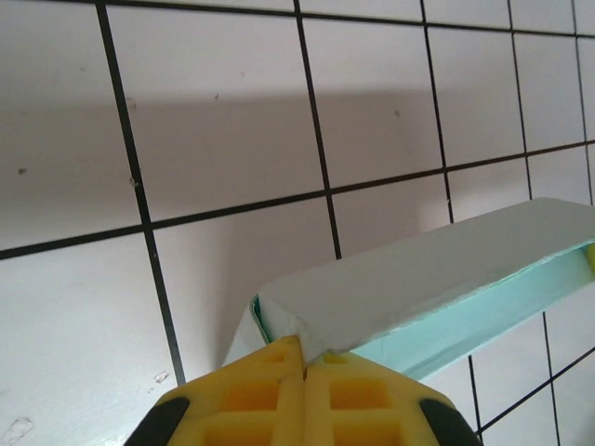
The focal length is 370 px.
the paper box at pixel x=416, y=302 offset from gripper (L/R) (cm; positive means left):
-3
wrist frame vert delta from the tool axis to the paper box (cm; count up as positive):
1
